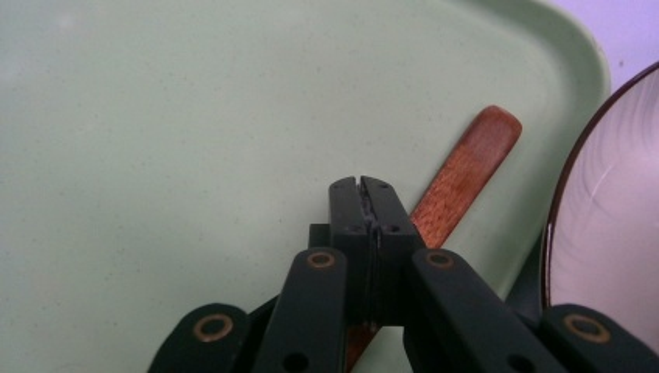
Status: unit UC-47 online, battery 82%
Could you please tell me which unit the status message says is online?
The unit online is UC-47.
is the point at 39,219 closer than 190 mm to the camera
Yes or no?
yes
The tray near 156,140 is further than the point at 193,345 by how much? Report lengths in mm. Tell me briefly.
Depth difference is 78 mm.
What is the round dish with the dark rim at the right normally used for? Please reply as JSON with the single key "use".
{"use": "holding or serving food"}
What's the z-distance of the wooden stick near 465,170 from the camera? Report lengths in mm. Tell me briefly.
I'd estimate 115 mm.
Given the point at 406,303 and the point at 485,162, return the one farther from the camera. Tell me briefly.
The farther one is the point at 485,162.
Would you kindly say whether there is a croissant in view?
No, there isn't one.
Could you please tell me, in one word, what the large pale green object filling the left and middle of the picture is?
Tray
